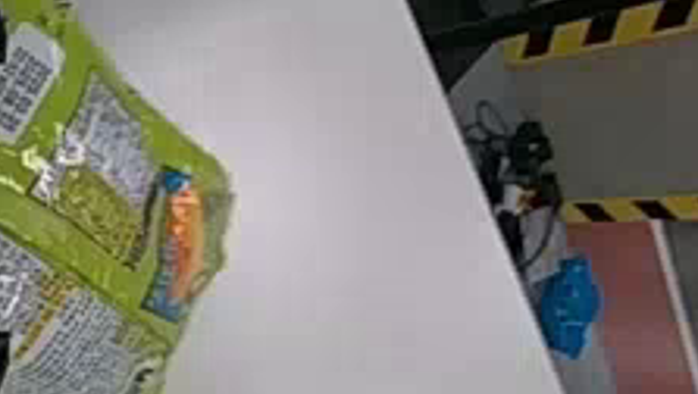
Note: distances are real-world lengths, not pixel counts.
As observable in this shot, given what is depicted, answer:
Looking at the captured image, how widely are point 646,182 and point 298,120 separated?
2.059 metres

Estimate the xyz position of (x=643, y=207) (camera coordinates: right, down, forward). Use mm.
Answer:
(919, 34, 2340)

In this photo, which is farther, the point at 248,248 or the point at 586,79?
the point at 586,79

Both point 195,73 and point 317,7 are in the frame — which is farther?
point 317,7

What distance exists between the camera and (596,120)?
7.455 ft

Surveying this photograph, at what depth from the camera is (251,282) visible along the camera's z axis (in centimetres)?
42.9

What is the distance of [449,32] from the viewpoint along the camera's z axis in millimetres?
1507

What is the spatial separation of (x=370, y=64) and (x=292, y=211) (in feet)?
0.472

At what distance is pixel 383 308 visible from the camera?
1.747ft

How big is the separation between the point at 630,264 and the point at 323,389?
2874 millimetres

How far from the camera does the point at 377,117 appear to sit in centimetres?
53.2

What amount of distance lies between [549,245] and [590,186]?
0.782 feet

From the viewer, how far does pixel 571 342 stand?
2.408 metres

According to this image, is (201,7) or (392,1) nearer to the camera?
(201,7)

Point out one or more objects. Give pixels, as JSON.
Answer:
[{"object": "green bag", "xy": [89, 189]}]

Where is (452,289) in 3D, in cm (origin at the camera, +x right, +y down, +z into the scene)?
(8.5, 8.0, 61.0)

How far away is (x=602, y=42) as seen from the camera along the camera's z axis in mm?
2132

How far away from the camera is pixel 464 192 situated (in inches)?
24.79
